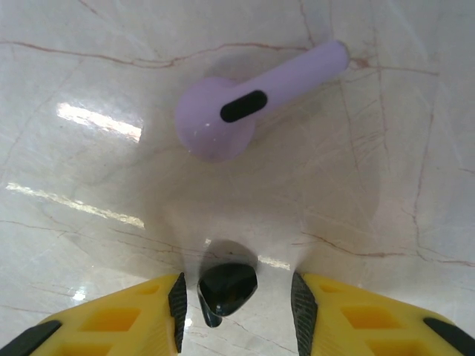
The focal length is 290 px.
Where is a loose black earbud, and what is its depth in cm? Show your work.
Location: (226, 288)
Endpoints: (208, 269), (239, 307)
Size in the image = √((239 - 208)² + (307 - 269)²) = 49 px
True size ≈ 1.4 cm
Depth = focal length × true size / size in the image = 290 × 1.4 / 49 = 8.3 cm
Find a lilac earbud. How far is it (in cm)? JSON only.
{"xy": [230, 119], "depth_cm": 4.7}
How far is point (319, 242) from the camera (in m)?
0.081
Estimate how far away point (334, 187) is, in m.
0.070
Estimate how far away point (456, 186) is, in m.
0.067
